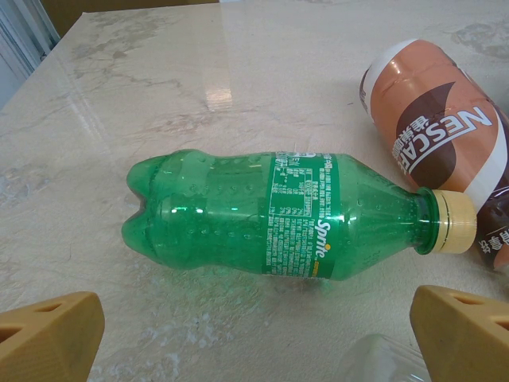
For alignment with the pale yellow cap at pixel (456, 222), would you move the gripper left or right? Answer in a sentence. The side of the gripper that the pale yellow cap at pixel (456, 222) is on is the right.
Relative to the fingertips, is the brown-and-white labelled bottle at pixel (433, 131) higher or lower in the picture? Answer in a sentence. The brown-and-white labelled bottle at pixel (433, 131) is higher in the picture.
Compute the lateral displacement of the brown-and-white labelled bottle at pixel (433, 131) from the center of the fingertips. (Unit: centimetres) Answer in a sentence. The left-right offset of the brown-and-white labelled bottle at pixel (433, 131) with respect to the end effector is 9.5 cm to the right.
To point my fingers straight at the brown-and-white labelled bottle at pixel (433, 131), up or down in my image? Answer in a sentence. The gripper, to aim squarely at the brown-and-white labelled bottle at pixel (433, 131), must move in the image up.
